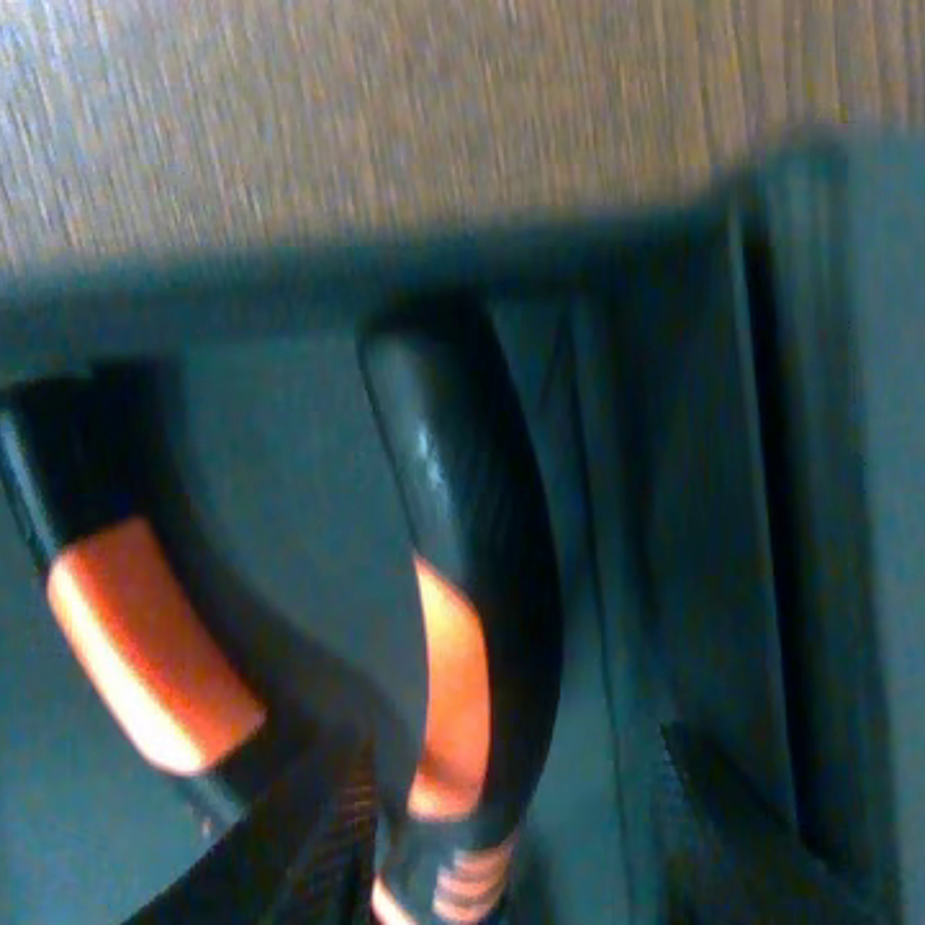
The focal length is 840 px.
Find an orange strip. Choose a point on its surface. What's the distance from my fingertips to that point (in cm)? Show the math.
Where the fingertips would meet: pixel (509, 765), depth ~ 9.5 cm
Orange strip: pixel (186, 707), depth ~ 13.4 cm
Ahead = object depth - fingertip depth = 13.4 - 9.5 = 3.9 cm
Right of the fingertips ~ -5.2 cm
Down from the fingertips ~ 0.5 cm
Distance = sqrt(ahead**2 + right**2 + down**2) = sqrt(3.9**2 + (-5.2)**2 + 0.5**2) = 6.5 cm
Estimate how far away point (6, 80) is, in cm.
13.4
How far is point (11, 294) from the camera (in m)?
0.137
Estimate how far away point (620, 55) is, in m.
0.145
